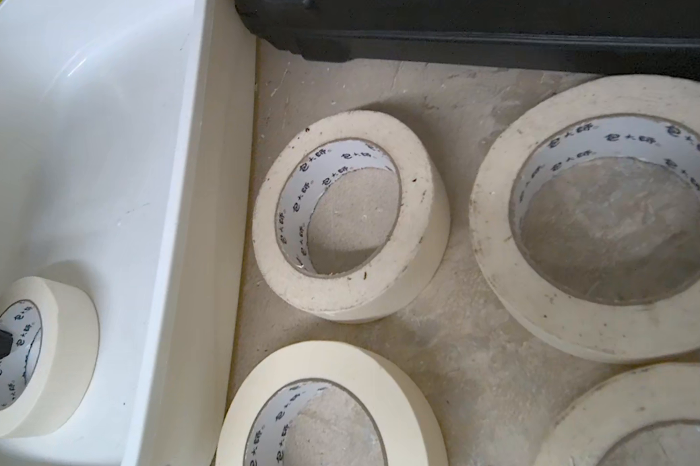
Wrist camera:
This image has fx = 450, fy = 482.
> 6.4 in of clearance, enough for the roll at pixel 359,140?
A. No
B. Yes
B. Yes
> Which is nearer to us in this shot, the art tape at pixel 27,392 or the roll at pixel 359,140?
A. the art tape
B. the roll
B. the roll
